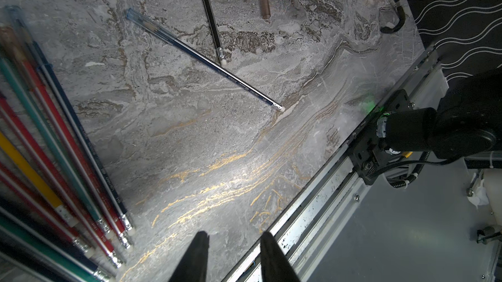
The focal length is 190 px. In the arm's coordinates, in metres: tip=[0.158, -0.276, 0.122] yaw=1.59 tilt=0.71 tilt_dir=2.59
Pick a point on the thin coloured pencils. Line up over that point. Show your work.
Thin coloured pencils: pixel (65, 163)
Where the gripper would land: (191, 202)
Offset right in the picture: about -0.104 m
Offset up in the picture: about 0.038 m
Picture right, in the arm's axes = (cos(yaw), sin(yaw)) = (cos(1.59), sin(1.59)) = (-0.019, 1.000)
Picture up, in the arm's axes = (-sin(yaw), cos(yaw)) = (-1.000, -0.019)
Move = offset right * picture right + offset up * picture up = -0.104 * (-0.019, 1.000) + 0.038 * (-1.000, -0.019) = (-0.036, -0.105) m
Goal = tip + move = (0.158, -0.276) + (-0.036, -0.105) = (0.122, -0.381) m
Distance to move = sqrt((-0.036)^2 + (-0.105)^2) = 0.111 m
Lined up already (within 0.02 m)? 0.111 >= 0.02, so no
